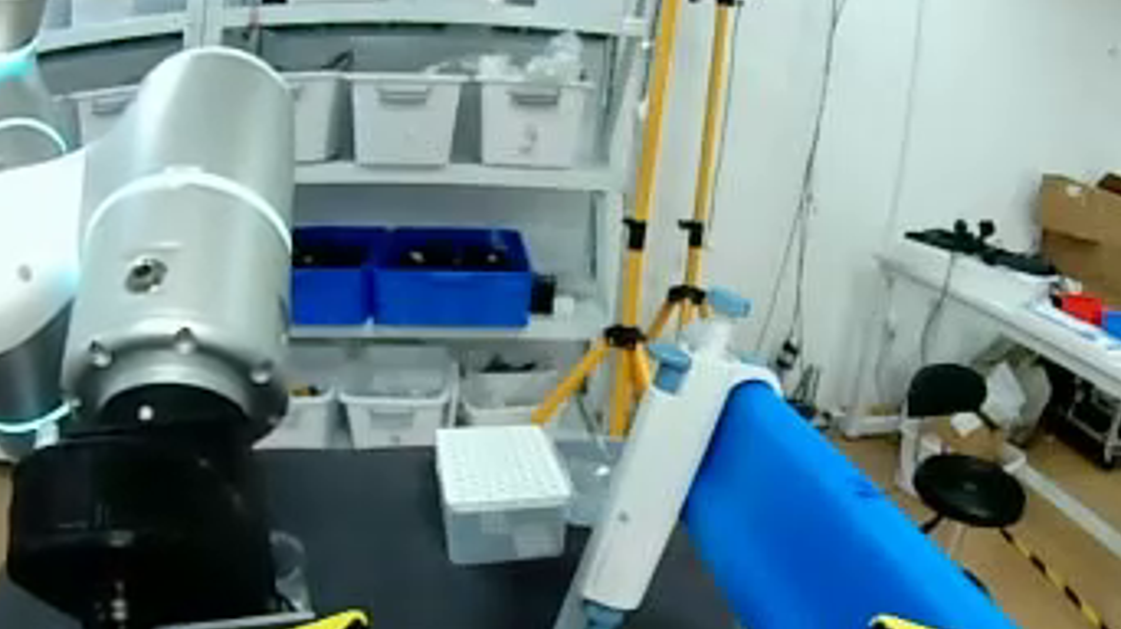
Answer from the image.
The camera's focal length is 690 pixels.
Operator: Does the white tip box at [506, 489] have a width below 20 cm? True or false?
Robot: True.
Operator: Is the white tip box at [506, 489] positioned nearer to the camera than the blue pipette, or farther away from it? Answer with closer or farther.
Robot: Farther.
